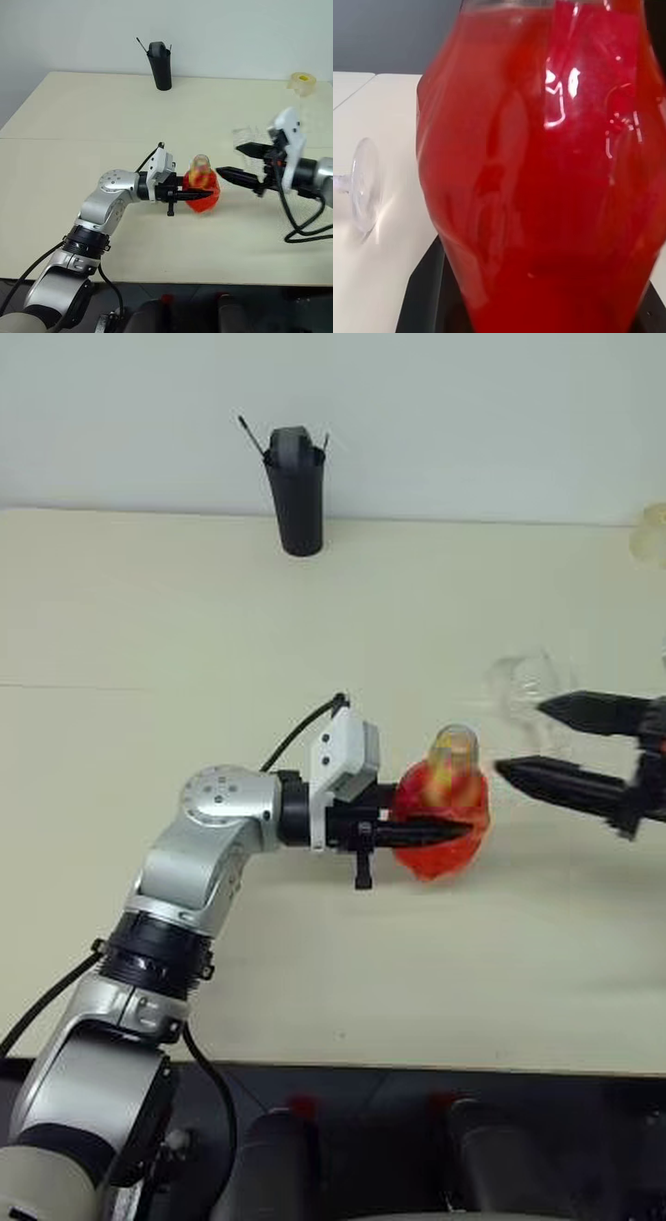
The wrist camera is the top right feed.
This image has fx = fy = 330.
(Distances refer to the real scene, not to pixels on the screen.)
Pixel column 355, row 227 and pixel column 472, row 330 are 20.6 cm apart.
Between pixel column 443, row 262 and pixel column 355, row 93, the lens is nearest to pixel column 443, row 262.
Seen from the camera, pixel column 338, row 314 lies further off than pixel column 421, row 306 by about 12.6 cm.
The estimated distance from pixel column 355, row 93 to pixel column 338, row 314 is 37.7 cm.
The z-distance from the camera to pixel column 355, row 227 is 24.0 cm.
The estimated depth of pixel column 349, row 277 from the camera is 20.7 cm.
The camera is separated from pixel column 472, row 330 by 6.2 cm.
